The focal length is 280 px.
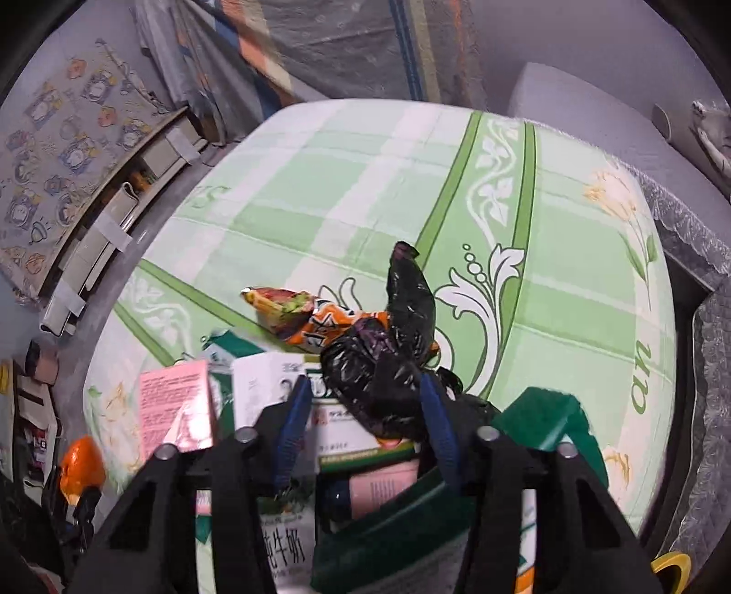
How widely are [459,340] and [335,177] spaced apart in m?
0.24

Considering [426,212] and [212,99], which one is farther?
[212,99]

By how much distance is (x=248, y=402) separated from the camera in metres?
0.13

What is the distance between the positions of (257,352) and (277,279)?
0.10 m

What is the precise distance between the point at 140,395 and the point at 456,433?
0.20 m

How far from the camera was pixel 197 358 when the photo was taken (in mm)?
234

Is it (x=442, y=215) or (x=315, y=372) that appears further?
(x=442, y=215)

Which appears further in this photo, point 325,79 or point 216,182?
point 325,79

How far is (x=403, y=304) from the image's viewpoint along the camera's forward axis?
0.538ft

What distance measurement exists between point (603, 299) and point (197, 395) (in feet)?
1.06

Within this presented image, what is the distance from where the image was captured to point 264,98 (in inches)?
47.85

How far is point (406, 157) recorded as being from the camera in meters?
0.31

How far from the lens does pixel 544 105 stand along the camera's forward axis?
22.28 inches

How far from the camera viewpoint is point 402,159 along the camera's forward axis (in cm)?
30.6

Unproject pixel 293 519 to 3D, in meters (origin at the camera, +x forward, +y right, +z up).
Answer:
(0.135, -0.045, -0.129)

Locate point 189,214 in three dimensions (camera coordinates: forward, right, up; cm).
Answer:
(34.6, -26.7, 14.6)

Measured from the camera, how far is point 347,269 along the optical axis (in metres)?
0.25

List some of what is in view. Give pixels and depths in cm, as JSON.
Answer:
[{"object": "orange wrapper", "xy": [315, 324], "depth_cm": 19.3}, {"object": "black plastic bag", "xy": [393, 360], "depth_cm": 14.1}]
